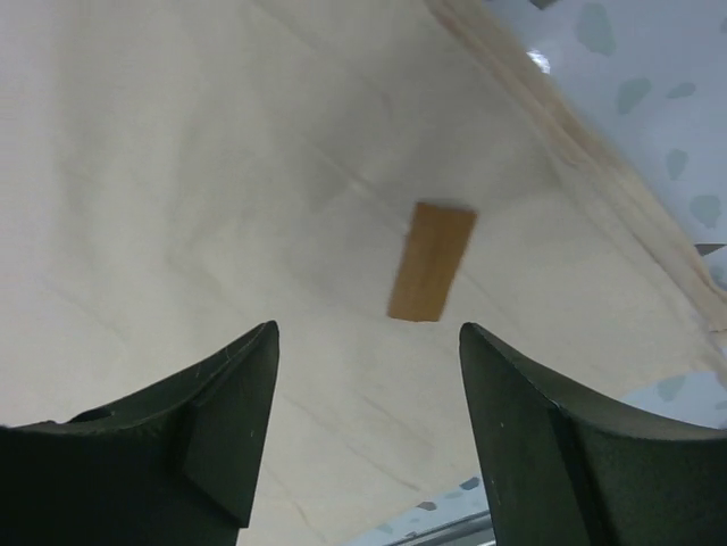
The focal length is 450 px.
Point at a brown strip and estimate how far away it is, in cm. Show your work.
Location: (440, 232)
Edge pixels: (403, 256), (455, 270)
Span in pixels = sqrt((455 - 403)**2 + (270 - 256)**2) = 54 px
Physical span ~ 2.3 cm
Depth = focal length * physical span / span in pixels = 450 * 2.3 / 54 = 19.2 cm
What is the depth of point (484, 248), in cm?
18.0
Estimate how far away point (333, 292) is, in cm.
19.7
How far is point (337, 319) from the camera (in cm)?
20.6
